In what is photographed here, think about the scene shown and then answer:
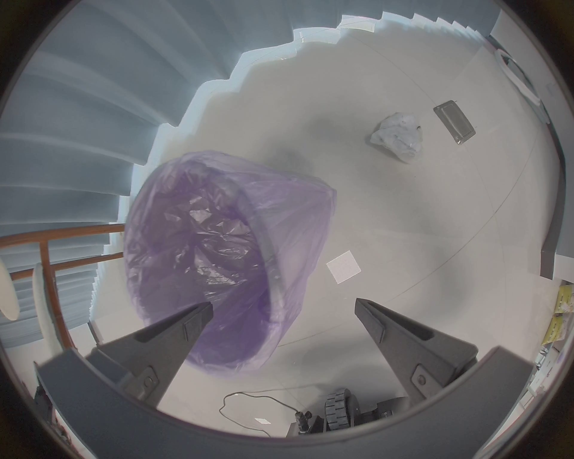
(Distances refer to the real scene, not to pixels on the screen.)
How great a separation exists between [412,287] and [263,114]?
0.555 meters

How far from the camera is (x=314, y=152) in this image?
1.051ft

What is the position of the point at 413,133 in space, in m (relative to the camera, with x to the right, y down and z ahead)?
(0.249, -0.187, 0.218)

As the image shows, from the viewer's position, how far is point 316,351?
13.12 inches

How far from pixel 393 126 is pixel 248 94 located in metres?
0.388

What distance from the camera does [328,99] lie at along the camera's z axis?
304 millimetres

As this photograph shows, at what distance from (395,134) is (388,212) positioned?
157 mm

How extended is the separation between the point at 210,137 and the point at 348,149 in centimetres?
37.4

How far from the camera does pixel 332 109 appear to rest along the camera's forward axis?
0.998ft

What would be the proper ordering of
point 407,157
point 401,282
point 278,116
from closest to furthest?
1. point 407,157
2. point 401,282
3. point 278,116

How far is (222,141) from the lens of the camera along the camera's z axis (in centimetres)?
37.1

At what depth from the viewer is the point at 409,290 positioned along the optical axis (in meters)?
0.279

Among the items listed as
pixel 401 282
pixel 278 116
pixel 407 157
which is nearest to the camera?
pixel 407 157

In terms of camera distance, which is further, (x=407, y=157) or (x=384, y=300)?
(x=384, y=300)

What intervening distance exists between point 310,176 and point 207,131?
339mm

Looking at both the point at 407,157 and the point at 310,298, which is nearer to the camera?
the point at 407,157

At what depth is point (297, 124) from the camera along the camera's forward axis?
1.066 feet

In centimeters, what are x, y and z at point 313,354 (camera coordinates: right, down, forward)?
(7.1, 33.0, 33.6)

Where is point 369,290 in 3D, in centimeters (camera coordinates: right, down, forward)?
(18.3, 13.6, 30.4)

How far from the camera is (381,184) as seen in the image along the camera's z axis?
0.291 metres

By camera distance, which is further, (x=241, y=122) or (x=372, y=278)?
(x=241, y=122)

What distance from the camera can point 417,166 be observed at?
268 millimetres

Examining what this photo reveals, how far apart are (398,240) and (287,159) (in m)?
0.305
